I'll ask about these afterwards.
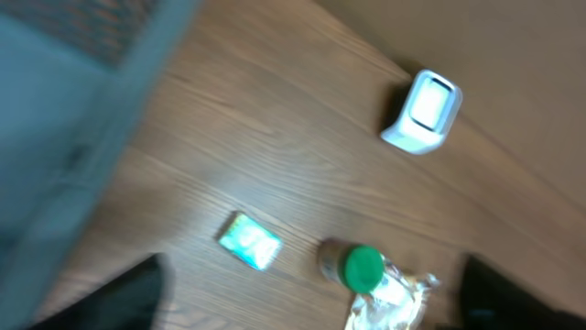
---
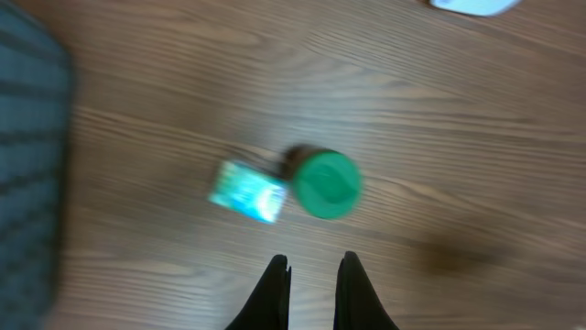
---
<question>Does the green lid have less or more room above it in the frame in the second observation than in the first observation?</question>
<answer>less</answer>
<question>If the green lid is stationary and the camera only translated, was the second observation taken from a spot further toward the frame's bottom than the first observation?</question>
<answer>yes</answer>
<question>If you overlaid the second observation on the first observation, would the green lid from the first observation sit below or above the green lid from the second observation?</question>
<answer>below</answer>
